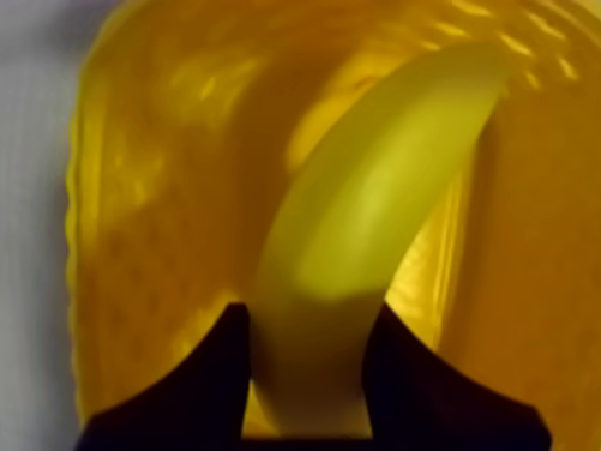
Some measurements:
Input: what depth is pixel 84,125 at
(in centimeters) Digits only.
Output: 13
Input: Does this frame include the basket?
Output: yes
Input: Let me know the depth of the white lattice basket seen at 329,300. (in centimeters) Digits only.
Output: not visible
